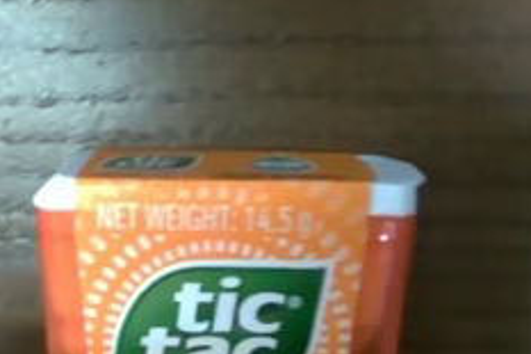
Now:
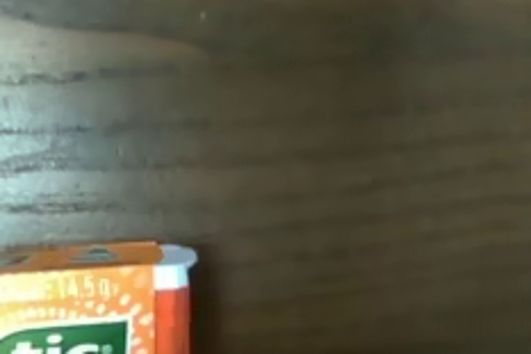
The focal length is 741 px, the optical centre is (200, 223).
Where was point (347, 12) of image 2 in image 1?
out of view
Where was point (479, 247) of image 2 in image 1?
out of view
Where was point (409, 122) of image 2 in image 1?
out of view
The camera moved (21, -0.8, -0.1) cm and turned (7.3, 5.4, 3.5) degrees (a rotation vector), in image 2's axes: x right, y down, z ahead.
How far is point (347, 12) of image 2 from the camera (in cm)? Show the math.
Same point in image 1: out of view, so can't triangulate
Depth ≈ 11.1 cm
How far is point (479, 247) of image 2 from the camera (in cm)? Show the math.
Same point in image 1: out of view, so can't triangulate
Depth ≈ 11.9 cm
